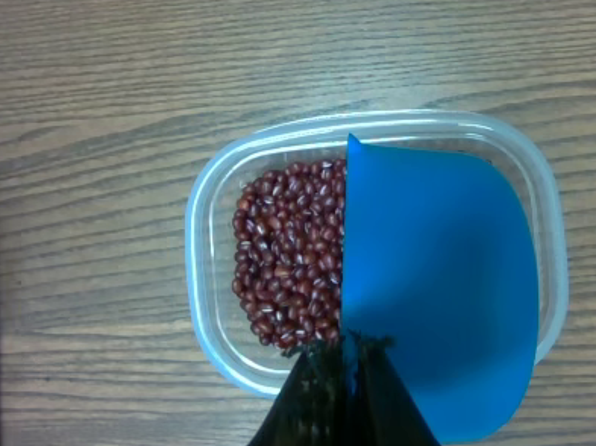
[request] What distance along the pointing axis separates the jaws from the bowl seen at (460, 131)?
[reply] about 130 millimeters
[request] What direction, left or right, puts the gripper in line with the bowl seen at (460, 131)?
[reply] right
